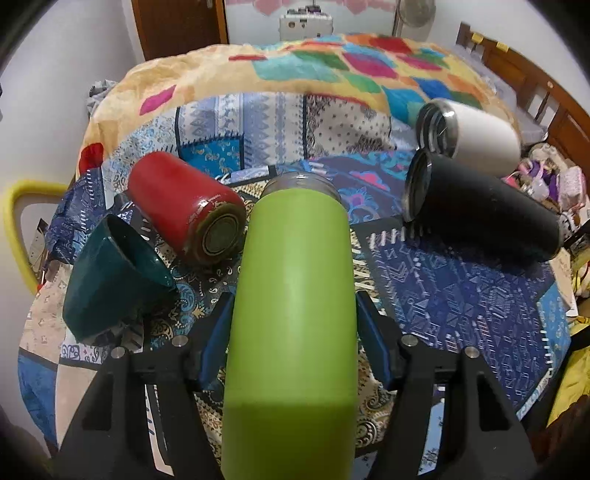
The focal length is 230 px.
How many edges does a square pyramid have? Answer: Eight edges
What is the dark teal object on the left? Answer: A cup
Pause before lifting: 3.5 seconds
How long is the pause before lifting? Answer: 3.5 seconds
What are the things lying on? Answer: A patchwork bed cover
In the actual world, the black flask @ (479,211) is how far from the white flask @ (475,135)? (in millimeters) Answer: 97
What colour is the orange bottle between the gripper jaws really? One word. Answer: Green
